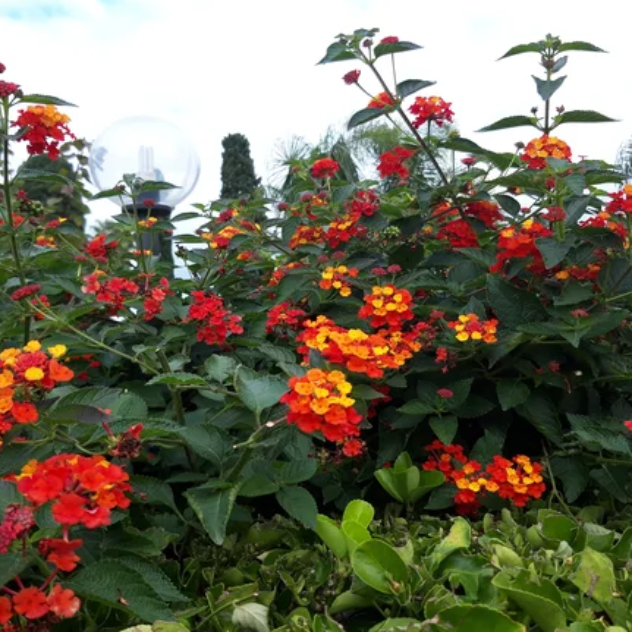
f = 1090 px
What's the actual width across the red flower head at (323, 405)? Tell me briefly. Somewhere near 3.5 cm.
